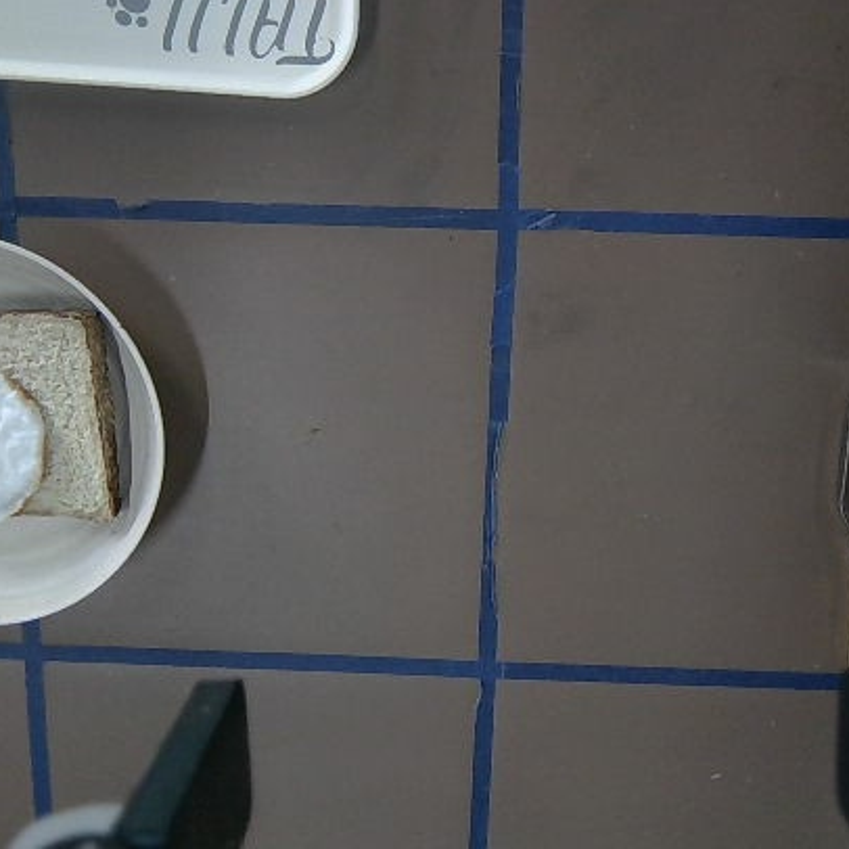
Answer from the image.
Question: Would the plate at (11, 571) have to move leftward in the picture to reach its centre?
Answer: No

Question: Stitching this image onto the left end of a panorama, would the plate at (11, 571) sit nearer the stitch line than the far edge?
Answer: No

